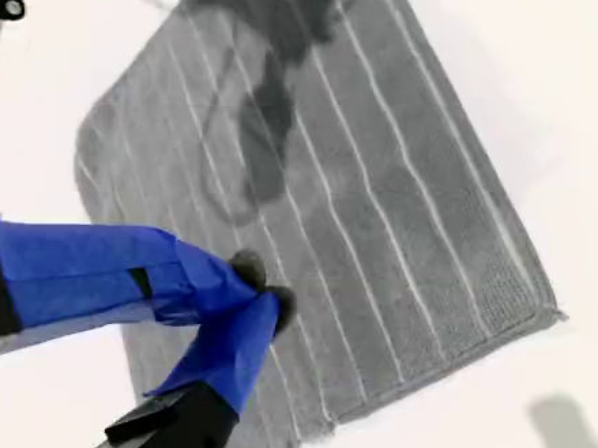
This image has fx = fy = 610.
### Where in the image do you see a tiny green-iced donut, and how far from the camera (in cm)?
no tiny green-iced donut in view

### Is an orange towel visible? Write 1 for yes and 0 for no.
0

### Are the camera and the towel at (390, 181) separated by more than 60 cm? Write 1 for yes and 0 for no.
0

